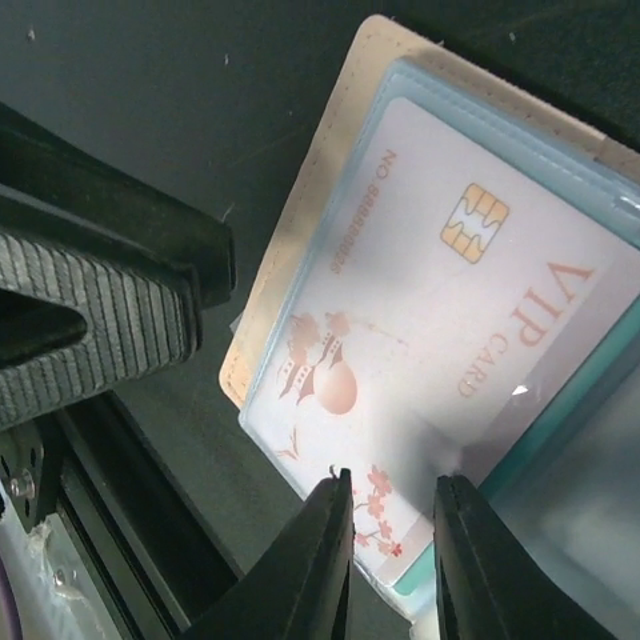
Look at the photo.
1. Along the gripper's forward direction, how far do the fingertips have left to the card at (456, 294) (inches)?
Approximately 0.5 inches
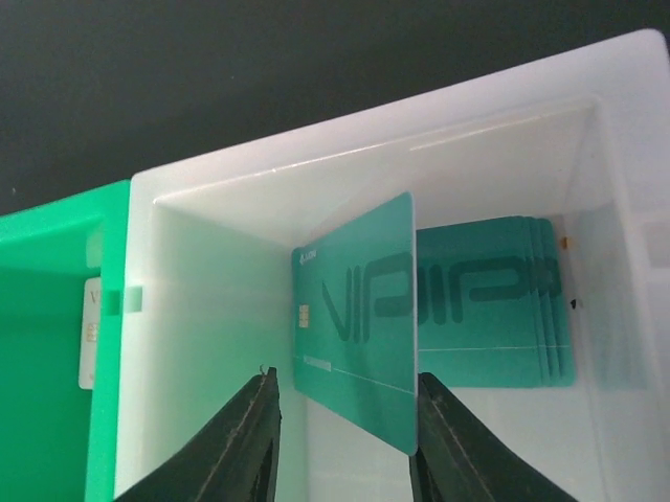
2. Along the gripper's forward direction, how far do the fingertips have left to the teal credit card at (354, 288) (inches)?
Approximately 1.1 inches
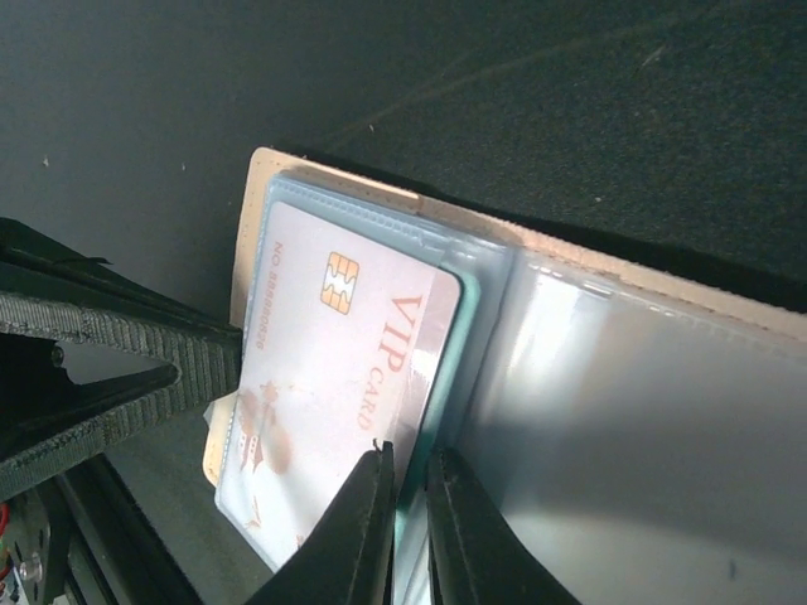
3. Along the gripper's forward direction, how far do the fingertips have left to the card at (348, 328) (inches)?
Approximately 0.8 inches
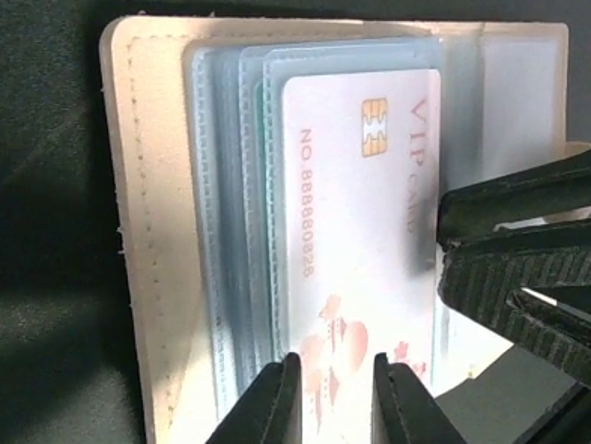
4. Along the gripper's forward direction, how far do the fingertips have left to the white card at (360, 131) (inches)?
Approximately 1.5 inches
